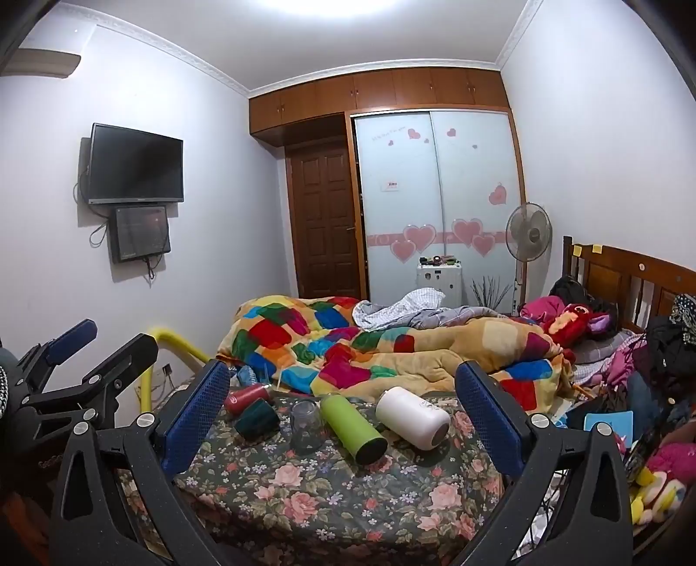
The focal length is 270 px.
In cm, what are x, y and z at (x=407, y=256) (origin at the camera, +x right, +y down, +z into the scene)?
(59.5, -27.3, 228.4)

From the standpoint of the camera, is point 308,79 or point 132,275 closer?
point 132,275

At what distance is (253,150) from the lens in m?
2.419

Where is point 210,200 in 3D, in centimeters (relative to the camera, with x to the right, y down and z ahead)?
(-99.4, -67.6, 183.7)

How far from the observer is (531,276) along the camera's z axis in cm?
190.9

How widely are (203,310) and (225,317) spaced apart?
0.901ft

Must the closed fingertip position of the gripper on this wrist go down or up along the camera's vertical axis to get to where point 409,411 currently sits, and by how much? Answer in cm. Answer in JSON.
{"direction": "down", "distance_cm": 18.1}

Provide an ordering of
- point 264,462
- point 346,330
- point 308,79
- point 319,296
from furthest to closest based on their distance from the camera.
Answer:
1. point 319,296
2. point 308,79
3. point 346,330
4. point 264,462

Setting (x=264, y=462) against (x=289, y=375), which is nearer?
(x=264, y=462)

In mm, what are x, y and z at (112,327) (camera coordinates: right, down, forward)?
(-1166, 203, 1002)

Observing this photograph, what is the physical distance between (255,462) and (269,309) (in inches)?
31.84

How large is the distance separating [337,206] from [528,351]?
2.555m

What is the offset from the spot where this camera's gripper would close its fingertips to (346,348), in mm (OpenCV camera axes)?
(23, 185, 837)

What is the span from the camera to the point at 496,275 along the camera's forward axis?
2.077 metres

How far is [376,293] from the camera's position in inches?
95.63

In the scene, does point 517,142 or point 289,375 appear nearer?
point 289,375

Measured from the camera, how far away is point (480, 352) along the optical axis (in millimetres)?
742

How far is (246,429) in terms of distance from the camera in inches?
18.42

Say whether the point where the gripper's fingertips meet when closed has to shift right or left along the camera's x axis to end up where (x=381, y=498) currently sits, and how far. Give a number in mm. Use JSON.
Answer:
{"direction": "right", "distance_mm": 65}

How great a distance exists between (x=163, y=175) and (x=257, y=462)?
62.81 inches

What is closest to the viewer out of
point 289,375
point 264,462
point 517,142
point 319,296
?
point 264,462

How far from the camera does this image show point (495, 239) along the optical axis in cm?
202.8

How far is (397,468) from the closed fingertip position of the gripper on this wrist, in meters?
0.389

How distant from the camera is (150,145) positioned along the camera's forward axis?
1.118 metres

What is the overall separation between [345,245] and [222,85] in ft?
7.061

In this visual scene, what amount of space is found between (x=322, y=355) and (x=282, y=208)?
8.015ft

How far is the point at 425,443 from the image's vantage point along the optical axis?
0.387 metres
